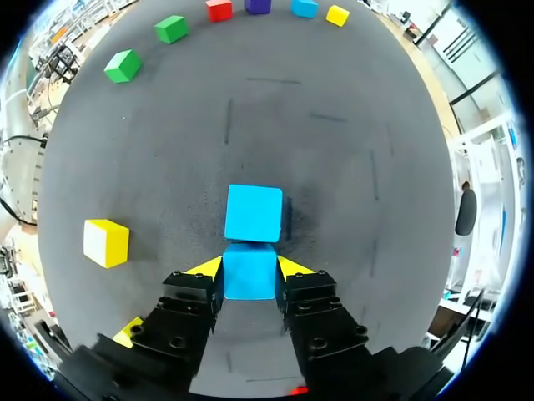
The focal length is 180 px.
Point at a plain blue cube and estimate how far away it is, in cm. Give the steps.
Pixel: (254, 206)
Edges: (226, 211), (281, 216)
Apparent size = sqrt((281 - 226)^2 + (216 - 211)^2) = 55 px
Physical size: about 3.0 cm
Distance from the camera = focal length * physical size / apparent size = 180 * 3.0 / 55 = 9.8 cm
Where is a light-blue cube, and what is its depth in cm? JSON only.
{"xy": [249, 263], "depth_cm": 8.9}
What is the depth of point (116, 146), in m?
0.124
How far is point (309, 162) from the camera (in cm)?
12.8
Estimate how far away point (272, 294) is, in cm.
8.6
